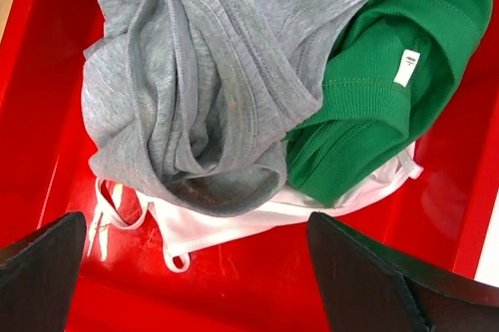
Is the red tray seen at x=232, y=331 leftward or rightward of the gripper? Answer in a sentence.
Aligning the TCP with the red tray requires a shift to the right.
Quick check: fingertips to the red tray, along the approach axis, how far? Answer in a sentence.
Along the gripper's pointing direction, the red tray lies ahead of the fingertips by 0.8 centimeters.
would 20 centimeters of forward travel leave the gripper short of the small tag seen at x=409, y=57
No
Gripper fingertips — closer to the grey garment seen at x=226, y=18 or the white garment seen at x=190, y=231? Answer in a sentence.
Of the grey garment seen at x=226, y=18 and the white garment seen at x=190, y=231, the manipulator's fingertips sit nearer to the grey garment.
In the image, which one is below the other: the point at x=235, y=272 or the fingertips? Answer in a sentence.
In the image, the point at x=235, y=272 is below the fingertips.
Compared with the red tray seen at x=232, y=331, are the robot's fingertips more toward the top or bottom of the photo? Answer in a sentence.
The robot's fingertips are closer to the top edge than the red tray seen at x=232, y=331.
